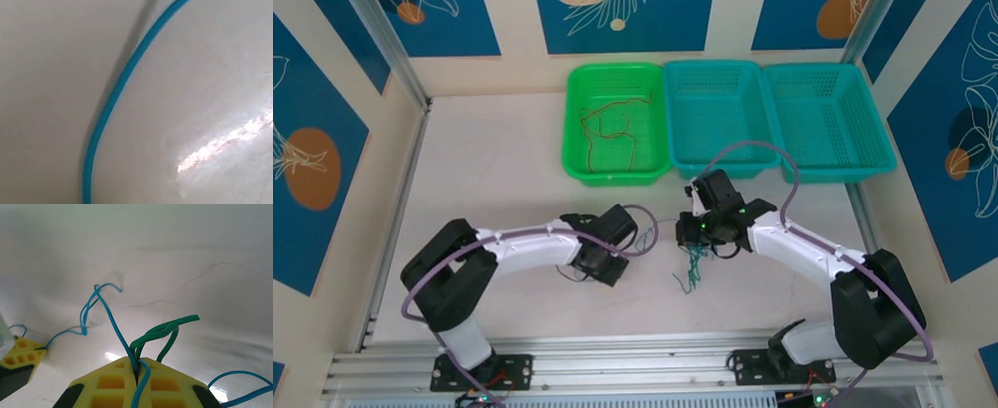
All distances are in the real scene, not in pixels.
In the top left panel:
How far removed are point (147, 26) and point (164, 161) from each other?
0.097 ft

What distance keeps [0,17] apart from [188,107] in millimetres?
43

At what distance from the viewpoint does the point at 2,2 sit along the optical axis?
3.04 inches

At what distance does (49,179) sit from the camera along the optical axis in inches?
3.39

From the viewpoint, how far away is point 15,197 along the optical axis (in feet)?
0.281

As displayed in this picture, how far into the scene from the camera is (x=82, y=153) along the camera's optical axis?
3.40 inches

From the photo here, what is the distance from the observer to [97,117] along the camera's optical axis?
0.085m

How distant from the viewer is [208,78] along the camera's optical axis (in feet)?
0.288

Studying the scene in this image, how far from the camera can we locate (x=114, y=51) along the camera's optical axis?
3.27 inches

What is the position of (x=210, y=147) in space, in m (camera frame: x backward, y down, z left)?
(-0.091, 0.010, -0.016)

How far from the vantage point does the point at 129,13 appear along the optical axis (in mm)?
82

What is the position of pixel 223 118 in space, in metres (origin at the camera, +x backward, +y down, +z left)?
(-0.090, 0.004, -0.018)

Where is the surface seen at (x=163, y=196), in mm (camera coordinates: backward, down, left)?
(-92, 21, -6)

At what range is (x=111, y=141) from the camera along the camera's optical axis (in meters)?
0.087
